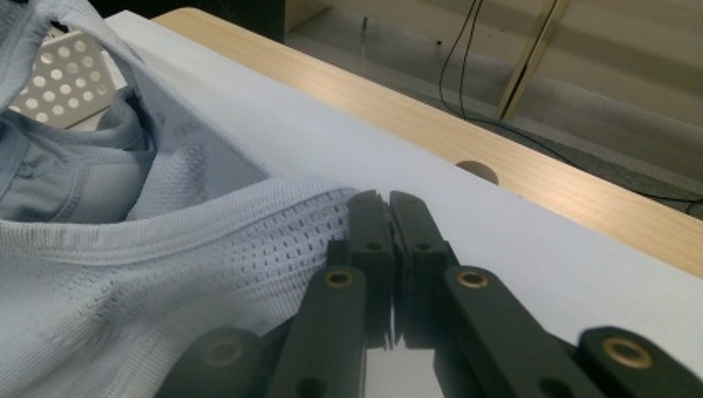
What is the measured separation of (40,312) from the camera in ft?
0.315

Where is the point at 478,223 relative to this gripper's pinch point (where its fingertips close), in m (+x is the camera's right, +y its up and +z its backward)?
(0.103, -0.012, -0.201)

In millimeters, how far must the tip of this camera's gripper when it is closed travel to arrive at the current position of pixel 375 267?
42

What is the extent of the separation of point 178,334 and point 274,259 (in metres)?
0.035

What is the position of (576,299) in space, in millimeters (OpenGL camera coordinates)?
(172, -76, -272)

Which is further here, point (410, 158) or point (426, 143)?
point (426, 143)

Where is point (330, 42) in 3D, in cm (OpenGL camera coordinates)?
(-9.6, 77.9, -177.5)

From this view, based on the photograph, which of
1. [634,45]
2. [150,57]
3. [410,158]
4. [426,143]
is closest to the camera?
[410,158]

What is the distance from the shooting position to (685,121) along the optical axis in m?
1.158

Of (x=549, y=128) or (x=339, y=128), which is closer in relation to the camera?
(x=339, y=128)

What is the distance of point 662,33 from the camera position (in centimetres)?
103.1

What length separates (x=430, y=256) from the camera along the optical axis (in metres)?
0.071

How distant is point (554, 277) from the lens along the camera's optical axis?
0.283 meters

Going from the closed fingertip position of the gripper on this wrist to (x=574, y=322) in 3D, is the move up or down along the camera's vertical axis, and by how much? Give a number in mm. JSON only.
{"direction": "down", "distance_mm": 81}

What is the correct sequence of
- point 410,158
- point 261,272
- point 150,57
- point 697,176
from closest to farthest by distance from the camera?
point 261,272, point 410,158, point 150,57, point 697,176

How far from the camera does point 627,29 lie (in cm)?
106.0

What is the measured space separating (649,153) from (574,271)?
1.485 m

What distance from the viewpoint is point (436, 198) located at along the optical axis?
0.329 metres

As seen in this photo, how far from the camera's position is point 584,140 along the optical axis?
1431mm

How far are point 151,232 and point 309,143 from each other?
282mm

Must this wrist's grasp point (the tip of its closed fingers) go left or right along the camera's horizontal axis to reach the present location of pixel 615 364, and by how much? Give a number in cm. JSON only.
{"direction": "right", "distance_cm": 2.9}

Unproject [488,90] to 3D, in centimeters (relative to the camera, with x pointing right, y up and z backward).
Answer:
(59.4, 47.1, -154.2)

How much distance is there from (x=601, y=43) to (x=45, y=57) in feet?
4.512

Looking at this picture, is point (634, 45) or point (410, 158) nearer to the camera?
point (410, 158)

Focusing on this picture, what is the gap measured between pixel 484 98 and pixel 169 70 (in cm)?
138.2

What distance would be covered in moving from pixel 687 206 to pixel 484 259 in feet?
4.694

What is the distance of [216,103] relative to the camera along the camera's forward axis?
15.67 inches
